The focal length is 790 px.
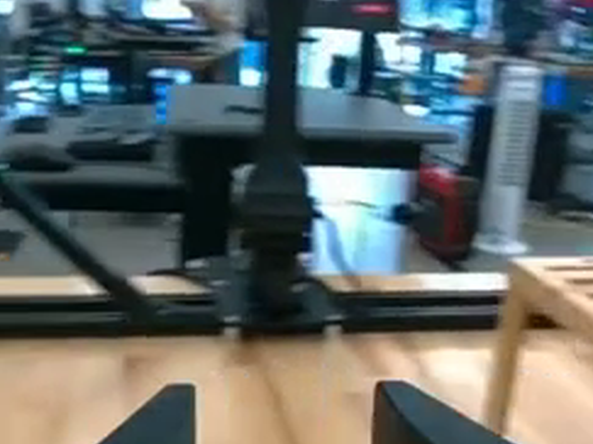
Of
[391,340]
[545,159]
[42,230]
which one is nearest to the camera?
[42,230]

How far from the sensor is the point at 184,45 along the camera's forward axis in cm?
422.9

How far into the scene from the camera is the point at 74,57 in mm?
4195

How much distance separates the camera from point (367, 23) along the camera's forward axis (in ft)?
4.10

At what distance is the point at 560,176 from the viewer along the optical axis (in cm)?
477.8

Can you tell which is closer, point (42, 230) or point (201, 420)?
point (201, 420)

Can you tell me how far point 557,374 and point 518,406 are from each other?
90 millimetres

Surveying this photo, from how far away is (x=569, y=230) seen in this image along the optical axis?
4.47 meters

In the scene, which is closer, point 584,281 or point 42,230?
point 584,281

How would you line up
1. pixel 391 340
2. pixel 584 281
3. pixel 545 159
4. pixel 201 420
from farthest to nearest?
pixel 545 159 > pixel 391 340 > pixel 201 420 > pixel 584 281

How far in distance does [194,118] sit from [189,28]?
127.64 inches

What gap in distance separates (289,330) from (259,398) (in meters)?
0.14

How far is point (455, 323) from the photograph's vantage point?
2.897 feet

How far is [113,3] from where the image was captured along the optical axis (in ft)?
15.31

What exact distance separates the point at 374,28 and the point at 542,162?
12.333ft

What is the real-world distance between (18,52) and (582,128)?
3594 millimetres

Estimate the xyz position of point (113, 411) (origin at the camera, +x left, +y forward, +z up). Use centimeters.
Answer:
(15.5, 65.0, -16.0)

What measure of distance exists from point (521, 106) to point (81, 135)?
300.2cm

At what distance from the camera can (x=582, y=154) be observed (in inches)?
205.12

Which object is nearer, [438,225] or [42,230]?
[42,230]

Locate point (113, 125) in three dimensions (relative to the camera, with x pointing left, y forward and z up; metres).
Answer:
(0.340, 1.450, 0.176)

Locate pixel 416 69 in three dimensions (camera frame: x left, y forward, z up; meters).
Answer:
(-0.799, 5.619, 1.034)

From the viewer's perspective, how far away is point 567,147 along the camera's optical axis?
4.71 meters
